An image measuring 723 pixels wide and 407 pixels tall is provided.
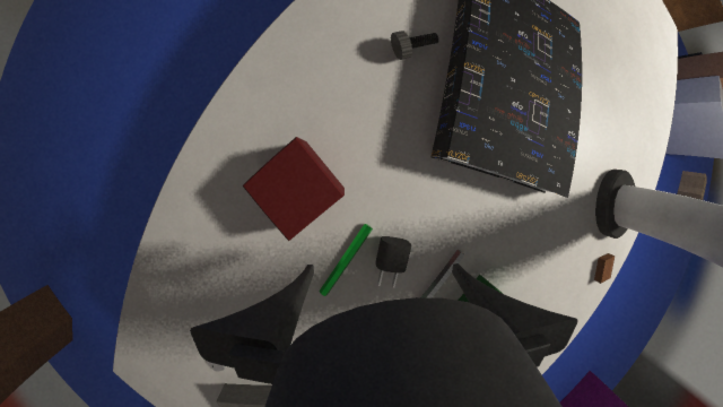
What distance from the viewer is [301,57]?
191 millimetres

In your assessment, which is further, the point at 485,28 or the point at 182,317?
the point at 182,317

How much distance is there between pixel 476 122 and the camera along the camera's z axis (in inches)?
6.88

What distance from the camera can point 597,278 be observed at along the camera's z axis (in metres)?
0.247

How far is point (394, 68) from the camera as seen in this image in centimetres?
19.8

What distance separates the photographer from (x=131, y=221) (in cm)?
103.7

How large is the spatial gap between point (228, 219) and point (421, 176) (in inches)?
6.71

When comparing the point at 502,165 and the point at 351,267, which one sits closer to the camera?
the point at 502,165

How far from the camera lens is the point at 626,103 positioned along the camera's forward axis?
216 mm

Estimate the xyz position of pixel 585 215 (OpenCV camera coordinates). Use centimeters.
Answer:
(26.9, 1.4, 23.4)

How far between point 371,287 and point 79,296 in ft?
7.969

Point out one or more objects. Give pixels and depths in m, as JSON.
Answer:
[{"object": "charger", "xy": [392, 257], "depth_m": 0.201}, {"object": "block", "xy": [294, 188], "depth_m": 0.161}, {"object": "bolt", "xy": [406, 44], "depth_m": 0.174}, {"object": "book", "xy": [513, 93], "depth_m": 0.172}]

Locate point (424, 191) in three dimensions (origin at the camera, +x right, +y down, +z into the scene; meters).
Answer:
(0.053, -0.010, 0.216)

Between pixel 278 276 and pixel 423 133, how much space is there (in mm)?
176

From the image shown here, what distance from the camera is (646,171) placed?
0.236 metres

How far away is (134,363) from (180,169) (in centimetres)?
31.7

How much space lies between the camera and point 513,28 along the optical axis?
16.3 centimetres

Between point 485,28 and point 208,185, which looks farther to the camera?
point 208,185
